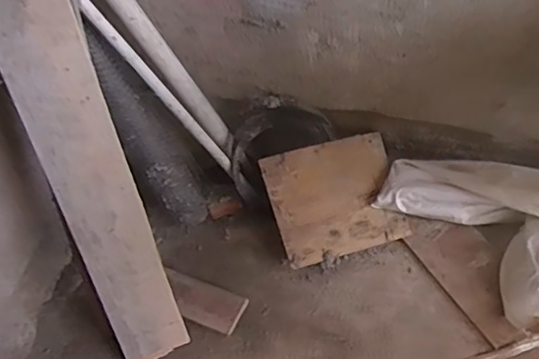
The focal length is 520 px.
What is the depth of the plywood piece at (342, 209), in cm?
155.4
